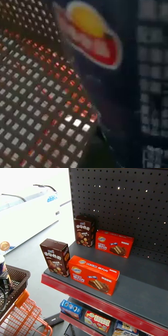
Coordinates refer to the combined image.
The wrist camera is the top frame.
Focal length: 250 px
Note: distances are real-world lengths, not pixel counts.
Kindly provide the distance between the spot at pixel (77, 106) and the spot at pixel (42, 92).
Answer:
The distance is about 1.8 in.
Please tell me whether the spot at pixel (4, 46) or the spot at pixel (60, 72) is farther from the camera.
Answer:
My answer is the spot at pixel (4, 46).
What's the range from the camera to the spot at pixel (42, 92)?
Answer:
That's 11.2 in.
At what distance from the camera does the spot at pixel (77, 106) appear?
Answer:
It's roughly 10.3 in from the lens.
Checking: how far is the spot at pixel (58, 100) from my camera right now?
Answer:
Approximately 10.8 in.
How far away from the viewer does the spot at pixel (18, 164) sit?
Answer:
It's 10.0 in away.
